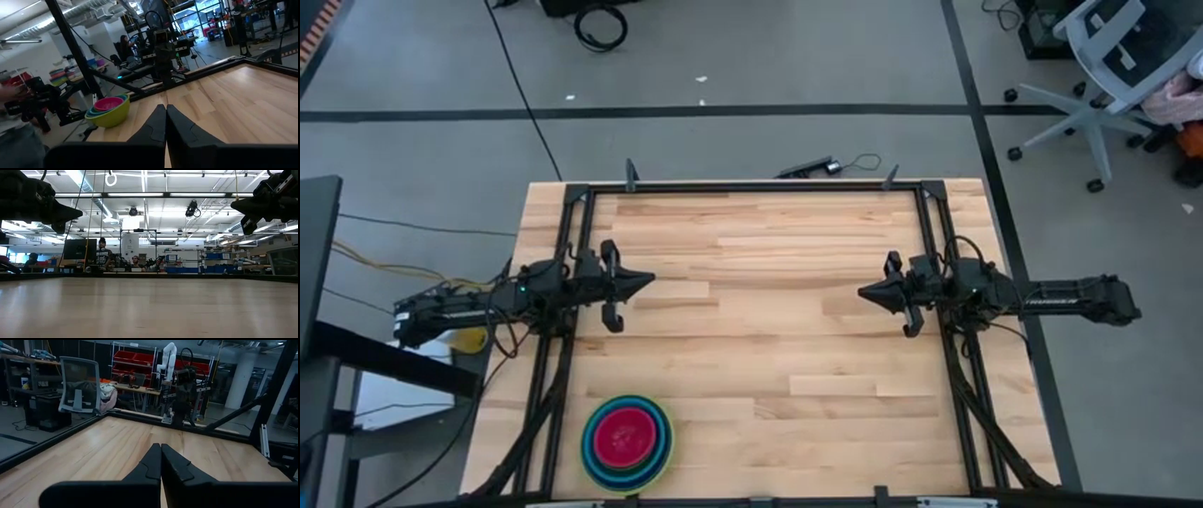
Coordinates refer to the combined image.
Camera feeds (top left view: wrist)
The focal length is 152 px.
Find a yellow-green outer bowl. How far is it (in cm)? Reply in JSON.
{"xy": [111, 117], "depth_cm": 53.6}
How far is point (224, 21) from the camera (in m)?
4.13
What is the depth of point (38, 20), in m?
4.08
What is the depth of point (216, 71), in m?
0.72
